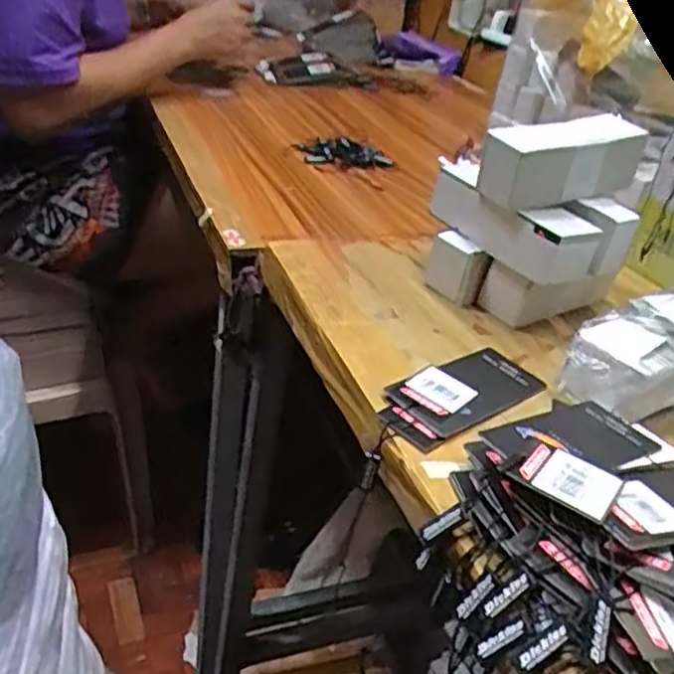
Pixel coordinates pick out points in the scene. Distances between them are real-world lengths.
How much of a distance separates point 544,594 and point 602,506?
0.050 metres

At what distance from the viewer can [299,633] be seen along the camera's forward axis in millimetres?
877

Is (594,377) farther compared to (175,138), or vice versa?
(175,138)

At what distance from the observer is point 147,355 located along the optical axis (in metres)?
1.212

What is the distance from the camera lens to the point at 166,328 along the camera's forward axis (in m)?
1.191

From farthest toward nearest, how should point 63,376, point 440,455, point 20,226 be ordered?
1. point 63,376
2. point 20,226
3. point 440,455

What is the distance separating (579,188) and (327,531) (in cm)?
75.6

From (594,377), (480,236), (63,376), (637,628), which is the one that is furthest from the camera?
(63,376)

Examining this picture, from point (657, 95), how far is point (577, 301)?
1.294ft

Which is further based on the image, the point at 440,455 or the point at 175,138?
the point at 175,138

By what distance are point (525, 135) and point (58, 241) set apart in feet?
2.290

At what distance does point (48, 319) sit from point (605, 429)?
903 mm

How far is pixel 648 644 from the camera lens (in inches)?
11.27

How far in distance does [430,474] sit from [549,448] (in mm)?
61

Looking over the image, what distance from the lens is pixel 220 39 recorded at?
97.7cm

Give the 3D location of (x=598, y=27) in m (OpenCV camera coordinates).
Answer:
(0.271, -0.320, 0.740)

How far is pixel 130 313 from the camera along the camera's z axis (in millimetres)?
1140

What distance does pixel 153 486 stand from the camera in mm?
1394

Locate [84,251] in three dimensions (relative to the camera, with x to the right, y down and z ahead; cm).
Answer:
(-35.5, -12.1, 100.6)

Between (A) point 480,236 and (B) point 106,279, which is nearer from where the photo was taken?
(A) point 480,236

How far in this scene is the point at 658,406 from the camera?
0.443 m

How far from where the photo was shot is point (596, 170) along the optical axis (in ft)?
1.674

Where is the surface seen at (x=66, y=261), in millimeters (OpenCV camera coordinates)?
(-382, -106, 1008)
